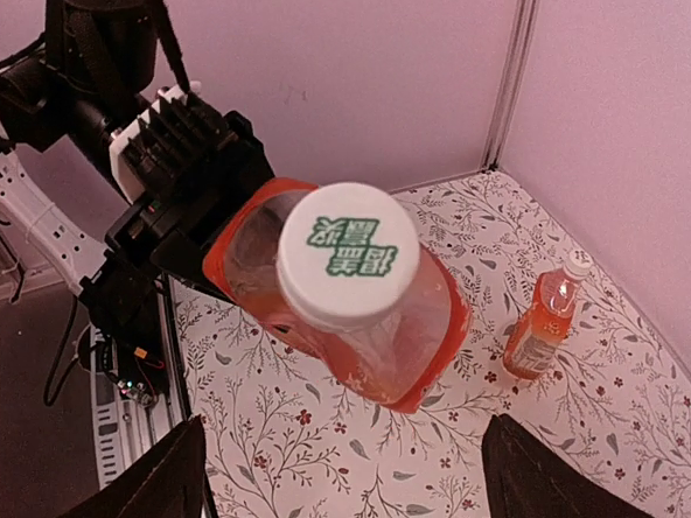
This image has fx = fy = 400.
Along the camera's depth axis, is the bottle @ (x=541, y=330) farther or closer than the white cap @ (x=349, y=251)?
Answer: farther
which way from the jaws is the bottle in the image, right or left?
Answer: right
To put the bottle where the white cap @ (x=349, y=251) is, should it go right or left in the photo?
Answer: left
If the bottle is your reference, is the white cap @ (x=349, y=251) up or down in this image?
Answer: up
